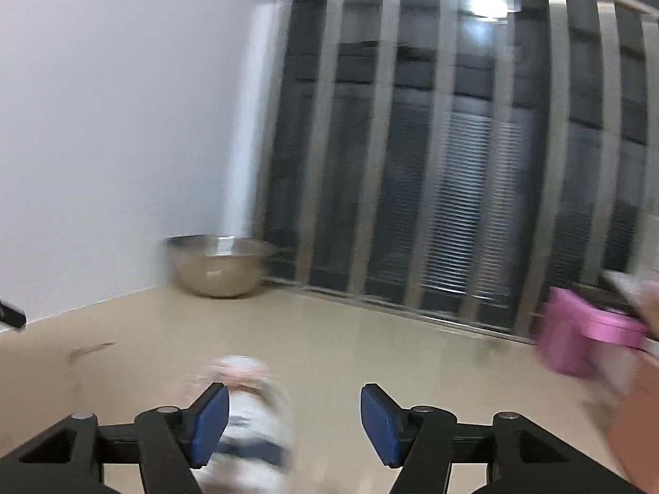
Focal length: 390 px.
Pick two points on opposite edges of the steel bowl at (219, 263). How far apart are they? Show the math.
Real size ≈ 20.0 cm
Opposite edges: (167, 263), (266, 270)
Apparent size = √((266 − 167)² + (270 − 263)²) = 99 px
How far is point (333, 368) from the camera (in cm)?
50.6
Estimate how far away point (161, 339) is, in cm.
52.0
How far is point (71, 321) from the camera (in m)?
0.519
